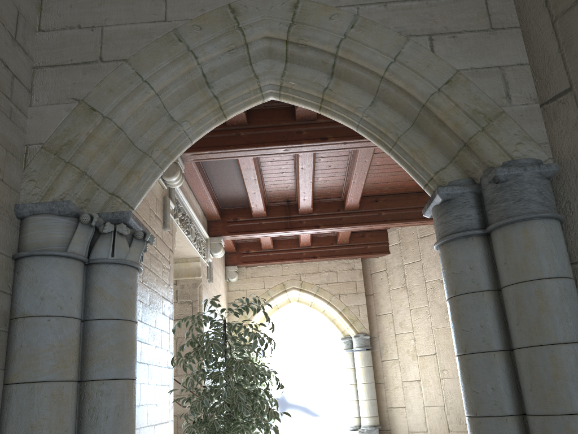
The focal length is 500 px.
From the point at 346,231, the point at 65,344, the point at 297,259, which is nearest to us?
the point at 65,344

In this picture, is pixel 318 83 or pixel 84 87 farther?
pixel 318 83

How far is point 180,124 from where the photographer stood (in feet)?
7.37

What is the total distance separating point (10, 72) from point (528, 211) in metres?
2.09

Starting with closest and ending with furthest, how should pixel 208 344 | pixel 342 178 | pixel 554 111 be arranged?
1. pixel 554 111
2. pixel 208 344
3. pixel 342 178

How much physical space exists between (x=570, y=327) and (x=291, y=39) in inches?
63.4

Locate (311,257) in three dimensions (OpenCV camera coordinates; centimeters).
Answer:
(35, 27, 775)

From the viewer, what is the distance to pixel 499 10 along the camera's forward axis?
2194mm

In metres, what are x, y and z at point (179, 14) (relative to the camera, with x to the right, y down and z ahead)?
(-0.49, -1.01, 2.24)

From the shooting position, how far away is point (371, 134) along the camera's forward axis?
228 cm

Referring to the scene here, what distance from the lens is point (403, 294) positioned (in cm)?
745

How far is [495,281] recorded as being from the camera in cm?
198

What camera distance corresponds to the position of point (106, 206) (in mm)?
2140

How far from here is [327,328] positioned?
9.41m

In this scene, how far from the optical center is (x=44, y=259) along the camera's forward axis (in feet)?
6.19

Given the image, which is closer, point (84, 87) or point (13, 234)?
point (13, 234)

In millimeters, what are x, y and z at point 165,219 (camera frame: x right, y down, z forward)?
(-1043, -175, 4209)

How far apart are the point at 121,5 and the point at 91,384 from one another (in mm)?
1646

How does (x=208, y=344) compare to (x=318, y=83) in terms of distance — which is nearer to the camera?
(x=318, y=83)

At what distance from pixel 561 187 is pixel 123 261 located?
1806 millimetres

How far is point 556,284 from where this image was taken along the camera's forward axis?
180 cm

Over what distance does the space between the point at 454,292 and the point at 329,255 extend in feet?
18.8

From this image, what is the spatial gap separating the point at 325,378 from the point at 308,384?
0.34 m
